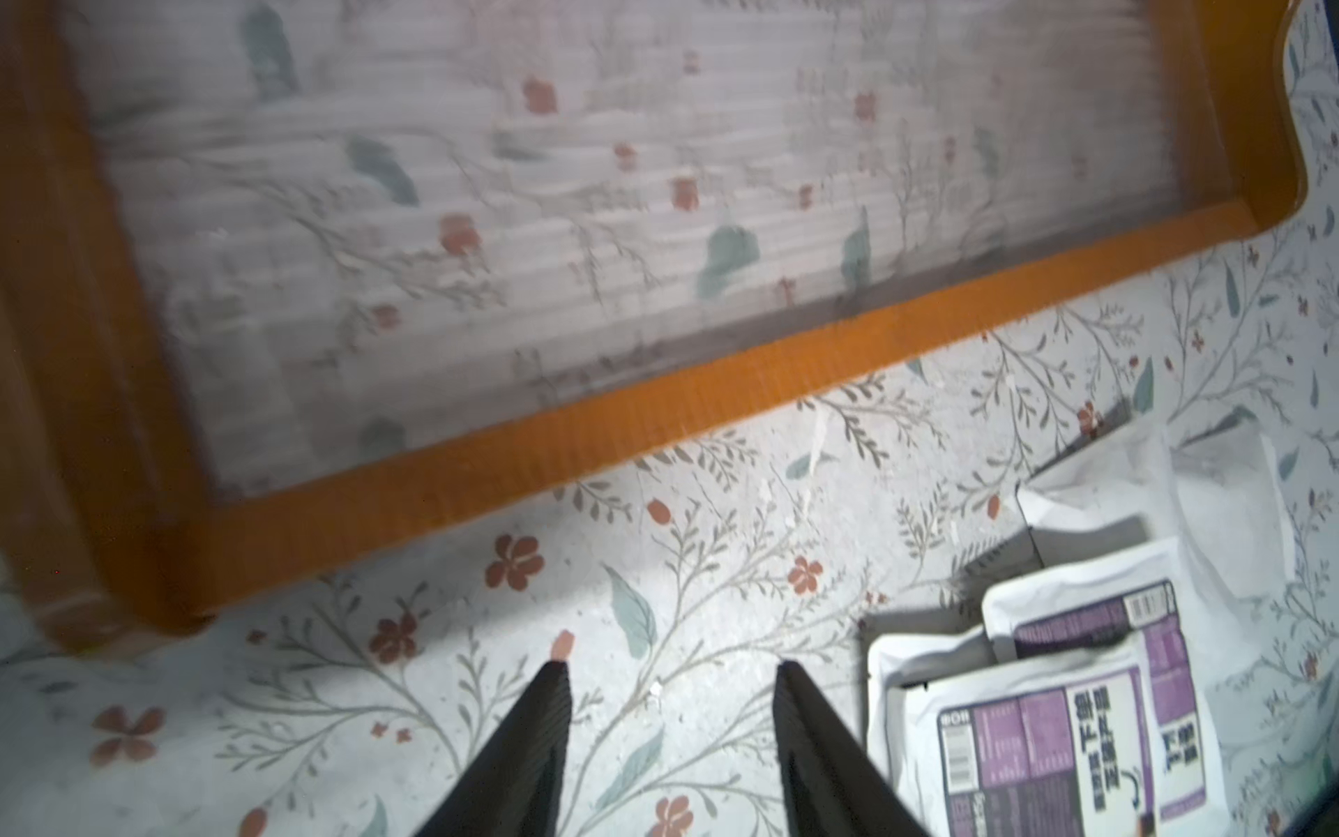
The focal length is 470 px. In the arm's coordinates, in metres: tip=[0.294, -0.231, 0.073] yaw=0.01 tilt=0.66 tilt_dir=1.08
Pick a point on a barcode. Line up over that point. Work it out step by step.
Barcode: at (959, 742)
Going straight down, the gripper lands at: (603, 603)
Error right in the picture ≈ 0.128 m
Error up in the picture ≈ -0.053 m
Picture right, in the arm's axes = (cos(yaw), sin(yaw)) = (cos(0.01), sin(0.01)) = (1.000, 0.010)
Picture up, in the arm's axes = (-sin(yaw), cos(yaw)) = (-0.010, 1.000)
Move = error right × picture right + error up × picture up = 0.128 × (1.000, 0.010) + (-0.053) × (-0.010, 1.000) = (0.129, -0.052) m
Goal = tip + move = (0.294, -0.231) + (0.129, -0.052) = (0.423, -0.283) m
Length of the move = √(0.129² + (-0.052)²) = 0.139 m
Lined up to begin with (within 0.02 m)? 0.139 ≥ 0.02, so no
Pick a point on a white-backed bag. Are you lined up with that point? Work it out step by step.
White-backed bag: at (1029, 748)
Going straight down, the gripper lands at: (603, 603)
Error right in the picture ≈ 0.156 m
Error up in the picture ≈ -0.058 m
Picture right, in the arm's axes = (cos(yaw), sin(yaw)) = (cos(0.01), sin(0.01)) = (1.000, 0.010)
Picture up, in the arm's axes = (-sin(yaw), cos(yaw)) = (-0.010, 1.000)
Move = error right × picture right + error up × picture up = 0.156 × (1.000, 0.010) + (-0.058) × (-0.010, 1.000) = (0.157, -0.056) m
Goal = tip + move = (0.294, -0.231) + (0.157, -0.056) = (0.451, -0.287) m
Length of the move = √(0.157² + (-0.056)²) = 0.167 m
Lined up (within 0.02 m)? 0.167 ≥ 0.02, so no
